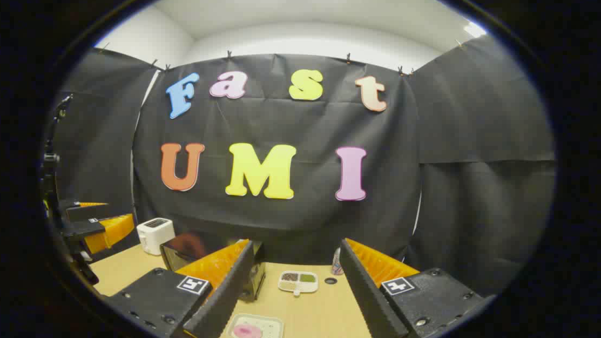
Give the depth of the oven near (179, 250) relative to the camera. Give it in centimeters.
about 41.6 centimeters
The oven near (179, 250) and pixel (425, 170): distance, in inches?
about 47.4 inches
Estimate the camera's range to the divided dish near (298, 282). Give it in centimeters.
about 54.6 centimeters
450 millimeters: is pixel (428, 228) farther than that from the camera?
yep
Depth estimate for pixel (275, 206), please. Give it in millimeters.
about 816 millimeters
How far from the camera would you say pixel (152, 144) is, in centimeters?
about 65.8 centimeters
